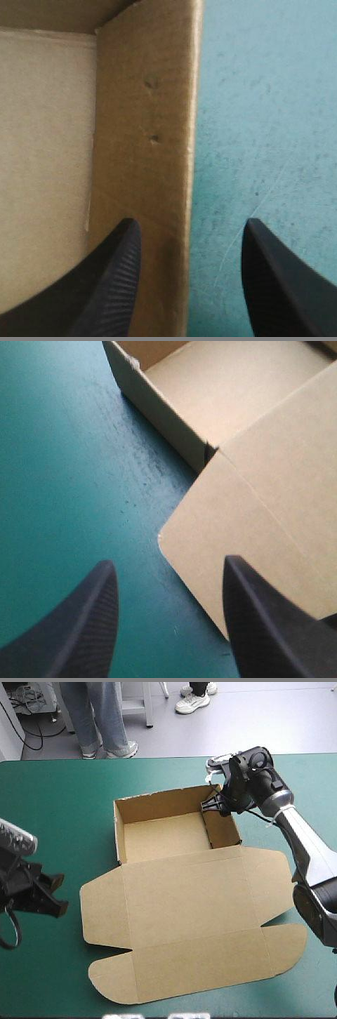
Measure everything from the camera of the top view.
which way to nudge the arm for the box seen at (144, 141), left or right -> left
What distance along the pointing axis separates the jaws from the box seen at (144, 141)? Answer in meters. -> 0.036 m
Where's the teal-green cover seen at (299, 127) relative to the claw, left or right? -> right
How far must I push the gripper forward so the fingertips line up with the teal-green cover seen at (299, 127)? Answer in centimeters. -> 11.8 cm
